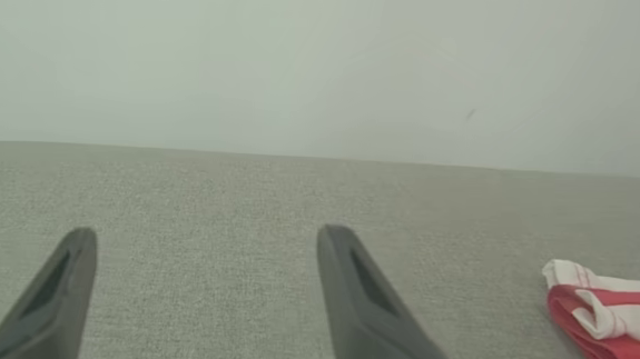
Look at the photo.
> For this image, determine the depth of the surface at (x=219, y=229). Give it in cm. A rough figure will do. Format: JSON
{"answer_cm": 34}
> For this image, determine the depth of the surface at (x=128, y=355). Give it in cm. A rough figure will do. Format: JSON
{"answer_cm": 23}
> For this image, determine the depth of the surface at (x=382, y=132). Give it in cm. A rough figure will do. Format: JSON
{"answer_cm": 66}
